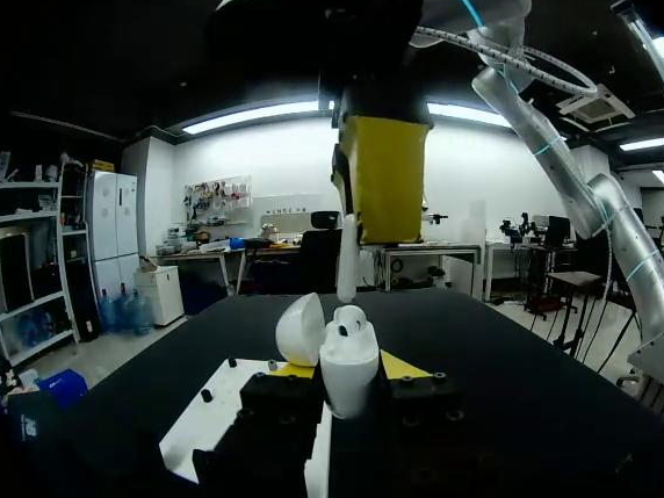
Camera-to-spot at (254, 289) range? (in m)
It's 2.55 metres away.

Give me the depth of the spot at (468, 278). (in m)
The camera is 2.58 metres from the spot at (468, 278).

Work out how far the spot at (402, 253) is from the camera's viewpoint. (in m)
The camera is 2.14 metres from the spot at (402, 253).

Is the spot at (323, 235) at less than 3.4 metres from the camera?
yes

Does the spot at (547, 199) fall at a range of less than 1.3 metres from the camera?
no

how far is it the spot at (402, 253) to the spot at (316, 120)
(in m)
My estimate is 2.21 metres.

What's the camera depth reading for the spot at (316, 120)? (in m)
Close to 3.05 metres.

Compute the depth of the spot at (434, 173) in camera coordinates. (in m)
Estimated at 2.91 metres.

